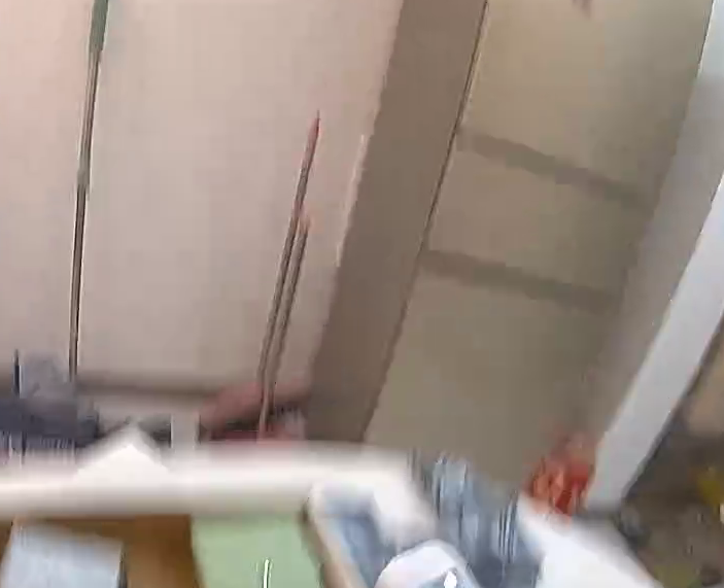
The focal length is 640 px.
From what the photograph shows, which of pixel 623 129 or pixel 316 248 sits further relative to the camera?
pixel 316 248

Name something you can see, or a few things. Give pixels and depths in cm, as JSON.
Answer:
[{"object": "green pouch", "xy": [256, 566], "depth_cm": 33.9}]

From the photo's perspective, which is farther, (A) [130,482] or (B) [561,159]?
(B) [561,159]

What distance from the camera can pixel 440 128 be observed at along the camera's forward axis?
122.1 centimetres

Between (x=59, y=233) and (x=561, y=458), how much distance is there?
4.744ft

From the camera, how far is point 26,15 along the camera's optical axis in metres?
1.237

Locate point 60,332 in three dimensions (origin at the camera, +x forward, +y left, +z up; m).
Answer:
(1.562, 0.800, -0.078)

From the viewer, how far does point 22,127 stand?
1330mm

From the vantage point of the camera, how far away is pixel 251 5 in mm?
1397

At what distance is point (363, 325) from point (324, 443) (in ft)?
1.187

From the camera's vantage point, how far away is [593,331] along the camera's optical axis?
1.426 meters

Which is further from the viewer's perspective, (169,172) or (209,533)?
(169,172)

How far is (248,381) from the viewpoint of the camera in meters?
1.790

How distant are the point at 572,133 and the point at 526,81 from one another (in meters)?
0.142

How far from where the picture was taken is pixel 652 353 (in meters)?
1.616

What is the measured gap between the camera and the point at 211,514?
1.205 feet

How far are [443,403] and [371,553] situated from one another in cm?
100.3

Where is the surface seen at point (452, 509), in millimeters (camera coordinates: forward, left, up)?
(484, -77, -166)
